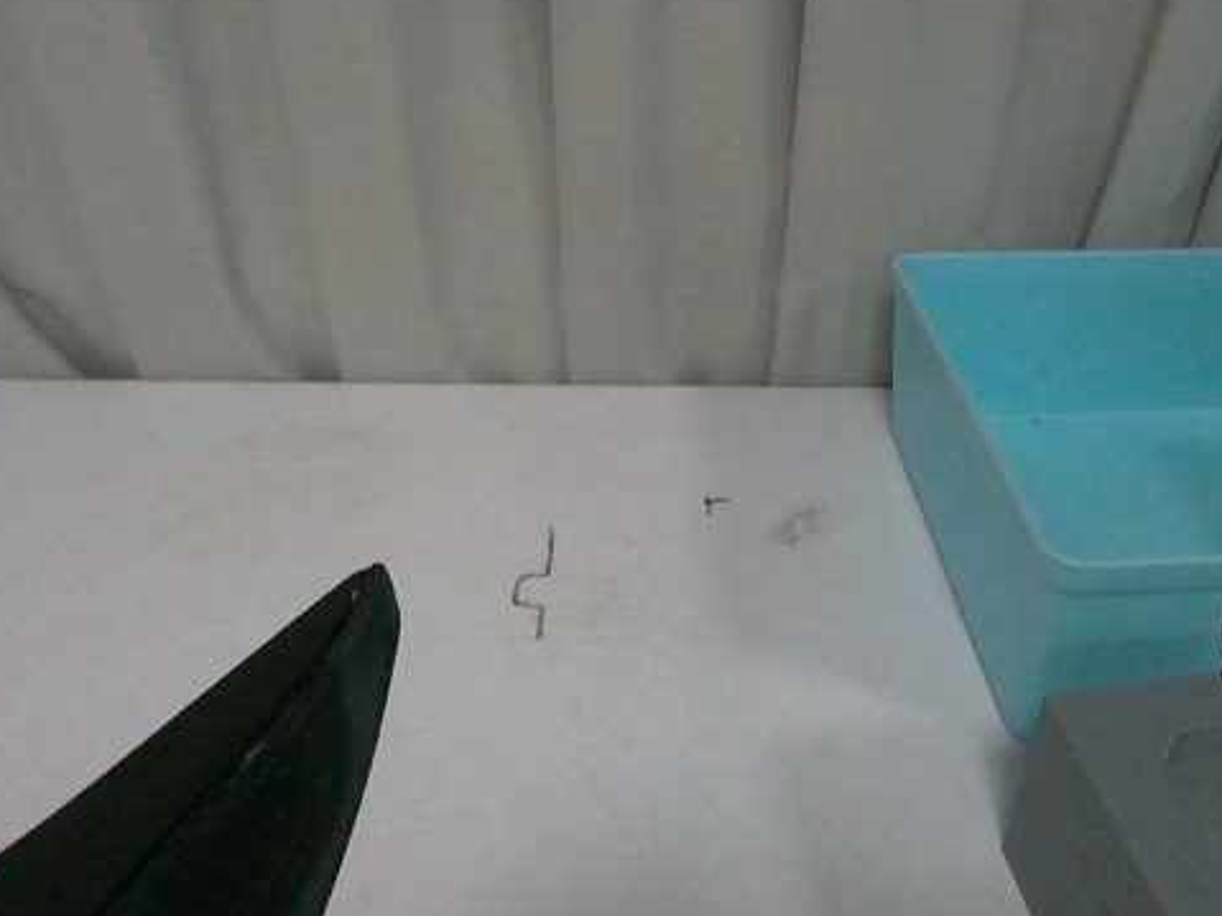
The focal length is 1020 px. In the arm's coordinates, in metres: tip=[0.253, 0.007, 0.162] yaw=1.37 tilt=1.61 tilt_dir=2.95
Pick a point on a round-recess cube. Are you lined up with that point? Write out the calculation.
Round-recess cube: at (1146, 835)
Spot straight below the gripper: below the picture
Error right in the picture ≈ 0.117 m
Error up in the picture ≈ 0.101 m
Picture right, in the arm's axes = (cos(yaw), sin(yaw)) = (cos(1.37), sin(1.37)) = (0.199, 0.980)
Picture up, in the arm's axes = (-sin(yaw), cos(yaw)) = (-0.980, 0.199)
Move = error right × picture right + error up × picture up = 0.117 × (0.199, 0.980) + 0.101 × (-0.980, 0.199) = (-0.076, 0.135) m
Goal = tip + move = (0.253, 0.007) + (-0.076, 0.135) = (0.177, 0.142) m
Distance to move = √((-0.076)² + 0.135²) = 0.155 m
Lined up (within 0.02 m)? 0.155 ≥ 0.02, so no
